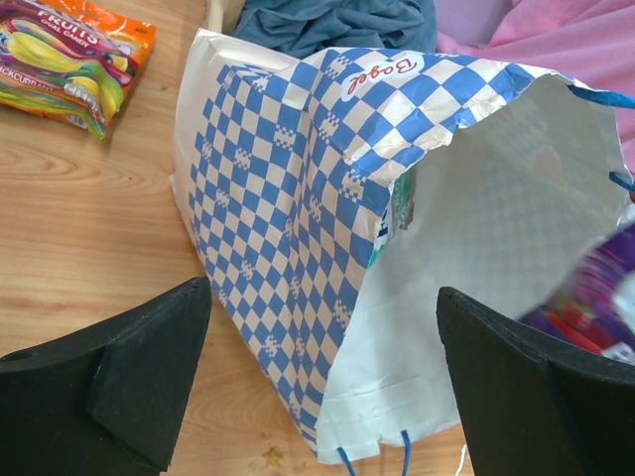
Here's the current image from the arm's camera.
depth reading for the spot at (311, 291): 7.6 inches
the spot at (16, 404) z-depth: 2.2 inches
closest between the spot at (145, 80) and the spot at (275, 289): The spot at (275, 289)
